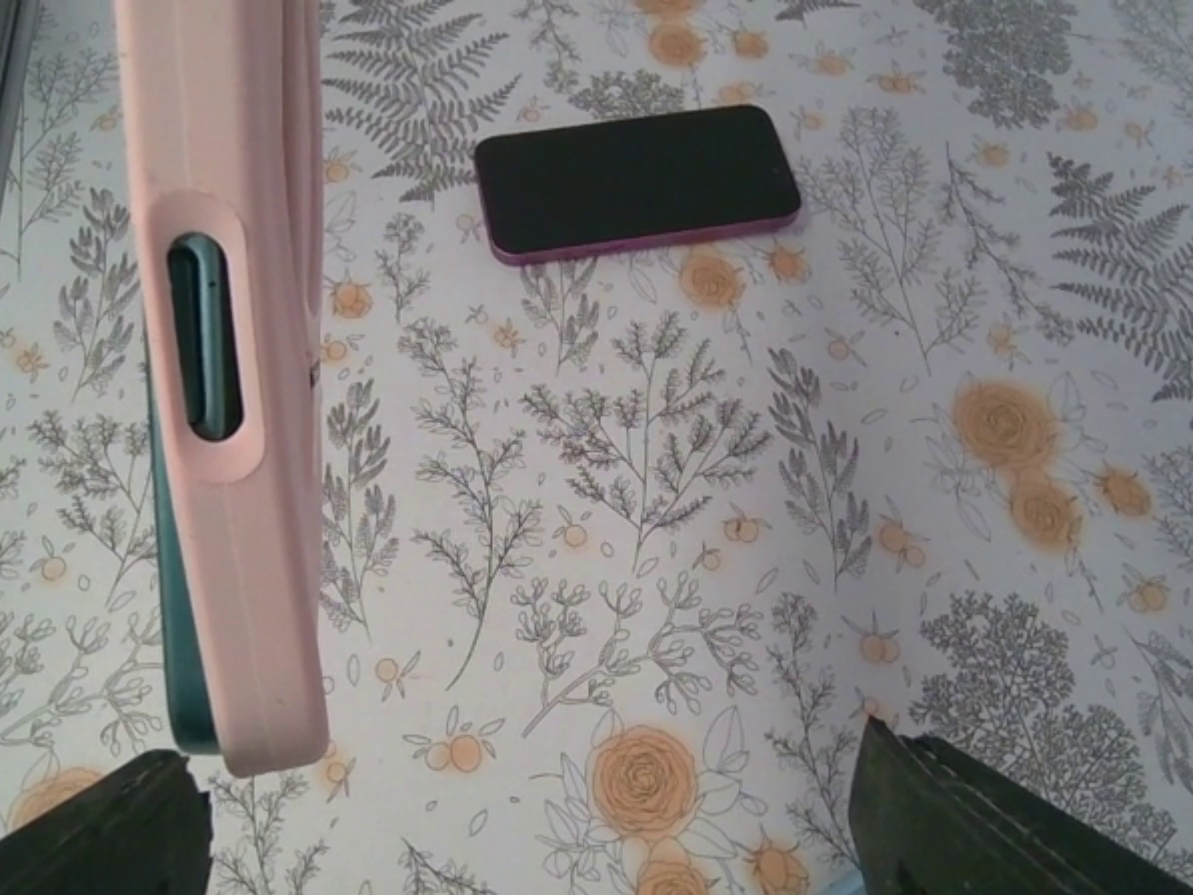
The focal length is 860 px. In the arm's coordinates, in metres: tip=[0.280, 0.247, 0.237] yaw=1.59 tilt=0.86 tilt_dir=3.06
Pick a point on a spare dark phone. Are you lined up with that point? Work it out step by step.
Spare dark phone: pixel (639, 181)
Where the gripper would land if it went straight down: (486, 838)
Error right in the picture: about 0.065 m
Error up in the picture: about 0.285 m
Picture right, in the arm's axes = (cos(yaw), sin(yaw)) = (cos(1.59), sin(1.59)) = (-0.019, 1.000)
Picture up, in the arm's axes = (-sin(yaw), cos(yaw)) = (-1.000, -0.019)
Move = error right * picture right + error up * picture up = 0.065 * (-0.019, 1.000) + 0.285 * (-1.000, -0.019) = (-0.286, 0.060) m
Goal = tip + move = (0.280, 0.247) + (-0.286, 0.060) = (-0.006, 0.307) m
Length of the move = sqrt((-0.286)^2 + 0.060^2) = 0.292 m
Lined up (within 0.02 m)? 0.292 >= 0.02, so no
